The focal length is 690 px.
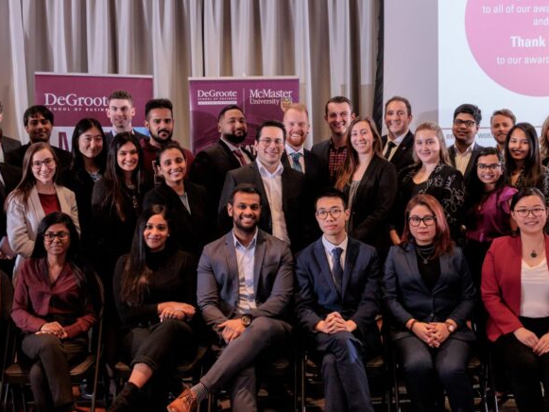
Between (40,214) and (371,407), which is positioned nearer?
(371,407)

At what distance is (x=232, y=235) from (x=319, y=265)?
45cm

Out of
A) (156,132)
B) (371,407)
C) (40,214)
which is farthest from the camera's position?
(156,132)

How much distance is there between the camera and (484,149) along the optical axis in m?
3.66

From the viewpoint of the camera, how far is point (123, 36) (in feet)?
19.2

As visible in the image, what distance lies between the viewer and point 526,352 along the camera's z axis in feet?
9.98

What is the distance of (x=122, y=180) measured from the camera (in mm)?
3748

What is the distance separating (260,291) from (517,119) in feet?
9.25

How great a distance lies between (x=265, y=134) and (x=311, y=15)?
2542 mm

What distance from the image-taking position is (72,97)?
5.32 meters

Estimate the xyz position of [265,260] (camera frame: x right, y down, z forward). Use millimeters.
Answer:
(-41, 267, 3411)

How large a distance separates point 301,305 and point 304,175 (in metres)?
0.85

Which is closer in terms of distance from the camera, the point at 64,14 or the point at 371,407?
the point at 371,407

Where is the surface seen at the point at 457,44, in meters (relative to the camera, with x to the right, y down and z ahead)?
(1.38, -1.21, 5.18)

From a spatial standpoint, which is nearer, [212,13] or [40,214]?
[40,214]

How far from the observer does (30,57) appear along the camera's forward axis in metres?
5.91

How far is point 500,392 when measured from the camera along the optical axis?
3873mm

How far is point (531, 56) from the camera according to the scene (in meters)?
5.12

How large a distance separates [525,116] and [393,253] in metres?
2.41

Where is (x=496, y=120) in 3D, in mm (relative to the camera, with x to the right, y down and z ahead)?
(1378, -531, 4275)

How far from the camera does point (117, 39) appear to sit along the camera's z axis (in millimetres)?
5949

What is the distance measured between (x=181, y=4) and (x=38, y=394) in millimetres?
3826

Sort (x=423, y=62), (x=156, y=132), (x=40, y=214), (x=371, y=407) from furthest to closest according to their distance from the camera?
(x=423, y=62)
(x=156, y=132)
(x=40, y=214)
(x=371, y=407)
